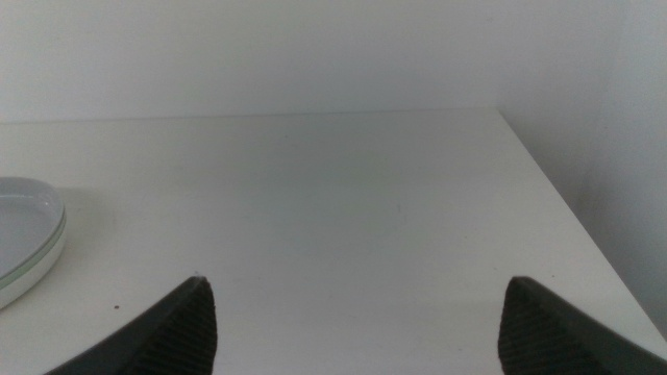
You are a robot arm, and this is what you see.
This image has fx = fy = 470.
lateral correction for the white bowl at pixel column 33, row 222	left
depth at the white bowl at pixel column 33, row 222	43 cm
